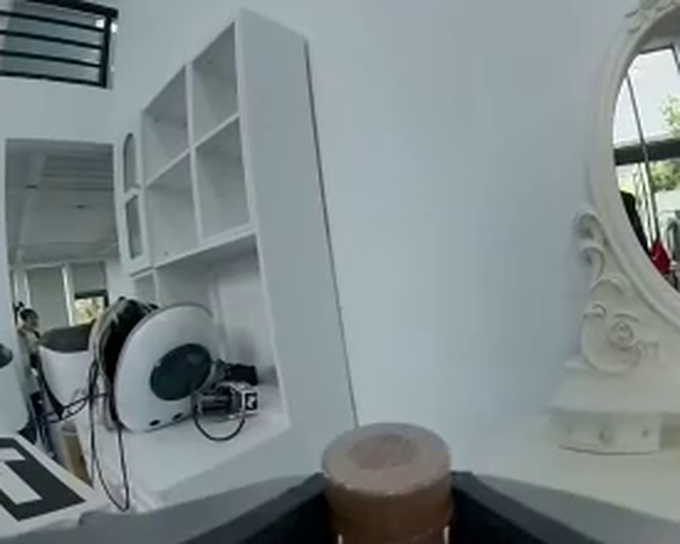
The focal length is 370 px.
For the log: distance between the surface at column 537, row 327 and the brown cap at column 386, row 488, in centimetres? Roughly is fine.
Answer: Around 71 centimetres.
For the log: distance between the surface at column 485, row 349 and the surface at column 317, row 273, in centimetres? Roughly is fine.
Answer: Around 49 centimetres.
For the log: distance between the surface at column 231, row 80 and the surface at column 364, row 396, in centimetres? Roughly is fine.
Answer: Around 109 centimetres.
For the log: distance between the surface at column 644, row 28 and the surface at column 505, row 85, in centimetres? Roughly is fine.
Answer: Around 29 centimetres.
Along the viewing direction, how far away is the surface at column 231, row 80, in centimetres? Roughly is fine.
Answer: Around 116 centimetres.
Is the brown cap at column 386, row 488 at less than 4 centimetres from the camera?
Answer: No.
